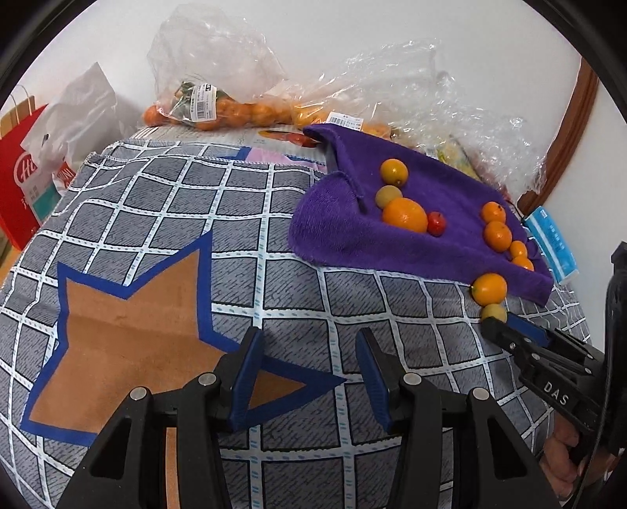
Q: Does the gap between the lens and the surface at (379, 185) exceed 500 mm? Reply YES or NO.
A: NO
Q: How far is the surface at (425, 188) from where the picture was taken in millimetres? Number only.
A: 290
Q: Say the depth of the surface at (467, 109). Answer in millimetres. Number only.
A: 286
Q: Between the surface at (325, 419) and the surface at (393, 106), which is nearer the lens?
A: surface at (325, 419)
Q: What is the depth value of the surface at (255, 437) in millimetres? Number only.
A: 88
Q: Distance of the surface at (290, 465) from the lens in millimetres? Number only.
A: 82
